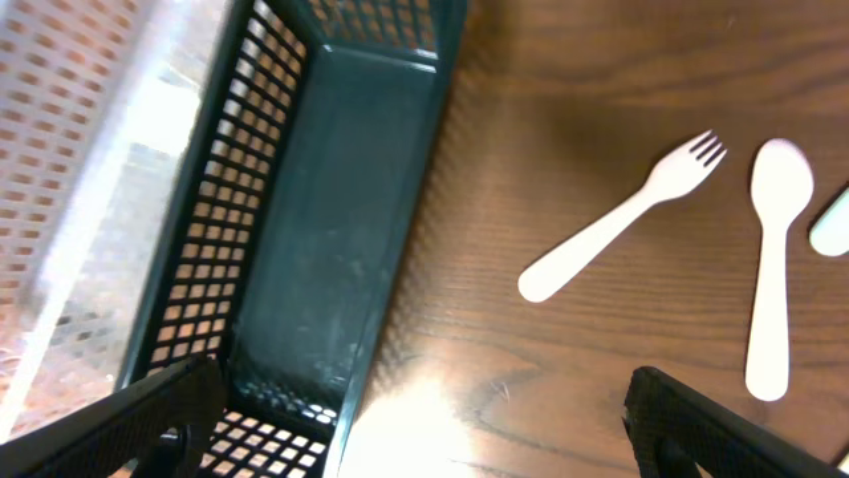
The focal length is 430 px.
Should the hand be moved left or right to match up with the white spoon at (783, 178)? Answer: Hmm, right.
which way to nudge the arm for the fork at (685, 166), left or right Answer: That's right.
